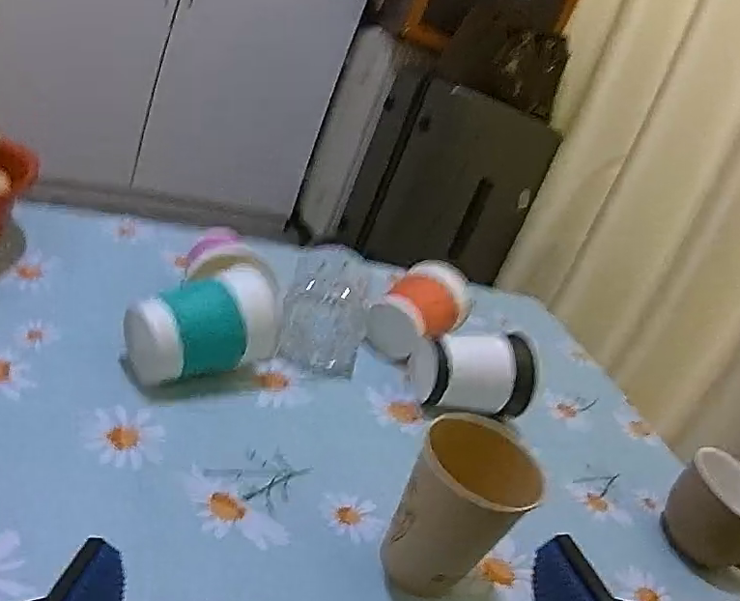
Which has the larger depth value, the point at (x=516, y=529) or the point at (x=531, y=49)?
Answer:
The point at (x=531, y=49)
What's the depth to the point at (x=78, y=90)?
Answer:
4.8 ft
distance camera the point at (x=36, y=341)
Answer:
1.2 ft
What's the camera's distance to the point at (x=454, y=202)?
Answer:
4.7 ft
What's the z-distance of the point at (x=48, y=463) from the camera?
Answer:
0.9 ft
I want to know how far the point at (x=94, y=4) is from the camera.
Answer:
4.4 ft
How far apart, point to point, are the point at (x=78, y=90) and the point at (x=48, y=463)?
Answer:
4.9 ft
